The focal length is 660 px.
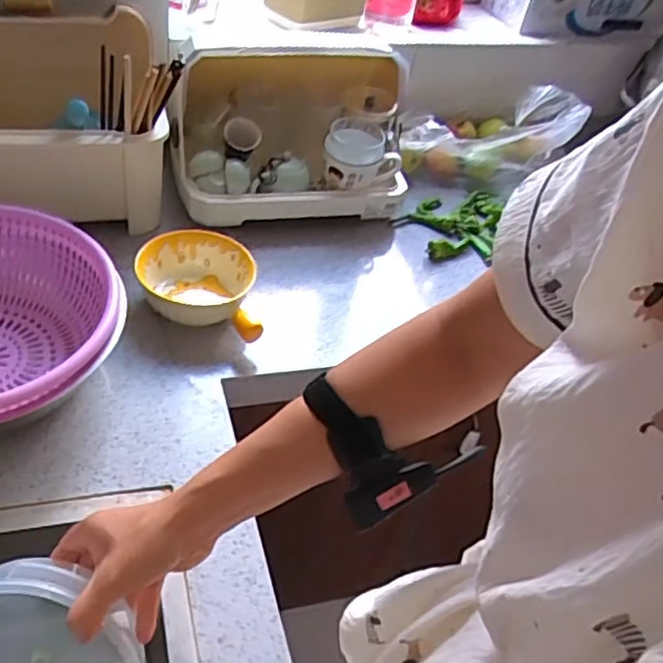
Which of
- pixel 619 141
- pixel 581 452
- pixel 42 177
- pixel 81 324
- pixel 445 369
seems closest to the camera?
pixel 581 452

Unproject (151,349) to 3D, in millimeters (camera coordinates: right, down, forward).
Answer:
(-213, 21, 762)

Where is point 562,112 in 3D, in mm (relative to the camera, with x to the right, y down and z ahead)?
(390, -377, 1185)

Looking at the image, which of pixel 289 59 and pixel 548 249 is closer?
pixel 548 249

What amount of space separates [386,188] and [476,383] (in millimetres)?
639

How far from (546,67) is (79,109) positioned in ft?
2.934

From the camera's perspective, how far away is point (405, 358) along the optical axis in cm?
45.6

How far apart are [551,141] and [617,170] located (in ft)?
2.969

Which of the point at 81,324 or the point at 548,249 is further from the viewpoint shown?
the point at 81,324

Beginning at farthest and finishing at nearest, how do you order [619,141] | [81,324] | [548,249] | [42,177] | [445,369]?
[42,177] → [81,324] → [445,369] → [548,249] → [619,141]

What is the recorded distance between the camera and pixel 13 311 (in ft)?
2.481

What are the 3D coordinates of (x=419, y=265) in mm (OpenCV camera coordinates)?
(125, -98, 987)

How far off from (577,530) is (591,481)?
0.070 ft

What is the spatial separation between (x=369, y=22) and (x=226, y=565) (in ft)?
3.265

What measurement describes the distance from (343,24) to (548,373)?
1.014 m

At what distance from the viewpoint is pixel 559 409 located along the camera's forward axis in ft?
0.962

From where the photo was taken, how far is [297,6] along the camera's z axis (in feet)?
3.617

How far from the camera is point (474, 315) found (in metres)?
0.425

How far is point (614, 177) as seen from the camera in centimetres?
31.7

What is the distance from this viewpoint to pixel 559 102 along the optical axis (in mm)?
1215

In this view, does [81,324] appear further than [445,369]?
Yes

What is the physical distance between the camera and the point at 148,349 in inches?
30.00

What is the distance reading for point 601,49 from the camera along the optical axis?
1.315m
